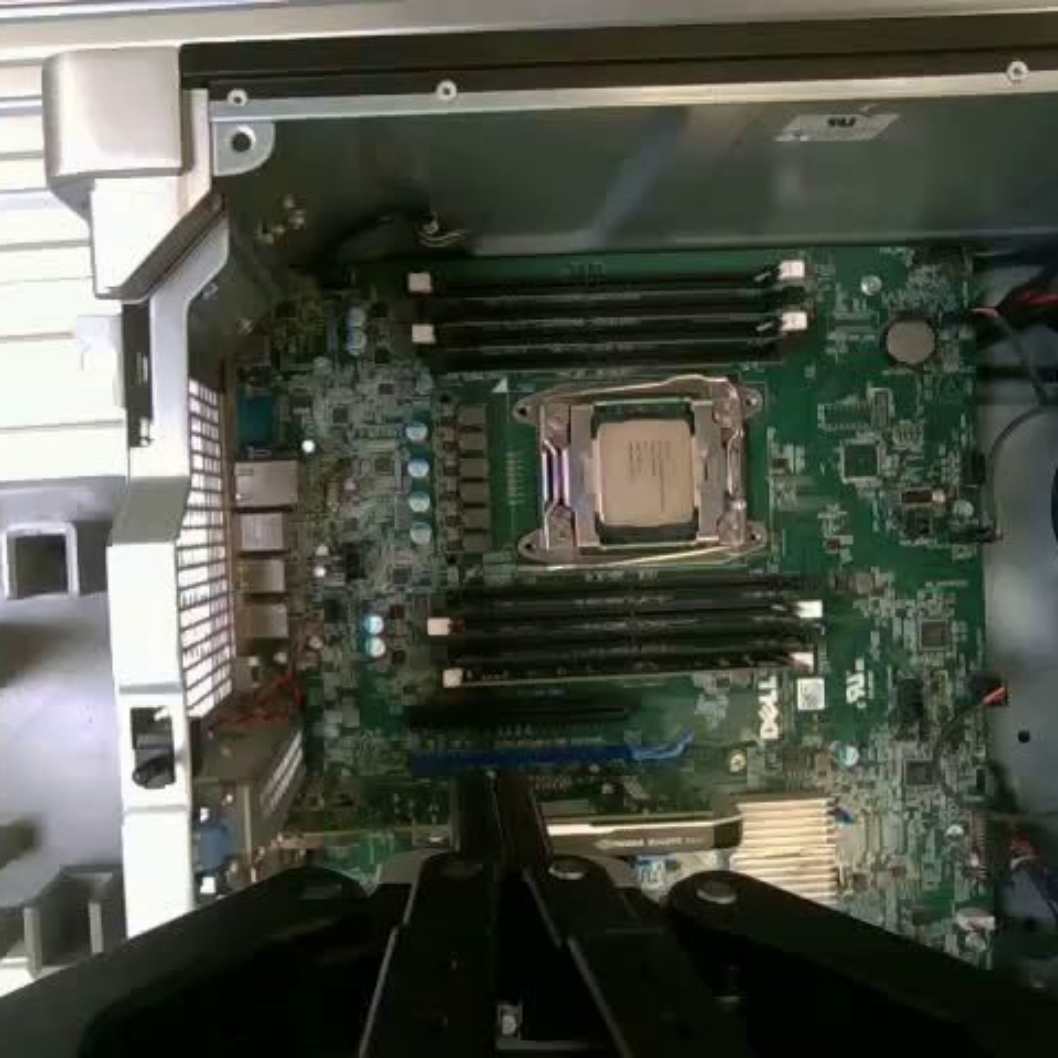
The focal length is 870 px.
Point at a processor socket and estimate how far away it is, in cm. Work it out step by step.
Location: (642, 457)
Endpoints: (543, 473), (743, 467)
Apparent size = √((743 − 543)² + (473 − 467)²) = 200 px
Real size ≈ 8.1 cm
Distance from the camera = focal length × real size ÷ apparent size = 870 × 8.1 ÷ 200 = 35.2 cm
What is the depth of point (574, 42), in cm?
20.9
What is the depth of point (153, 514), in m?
0.214
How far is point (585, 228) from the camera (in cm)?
32.7
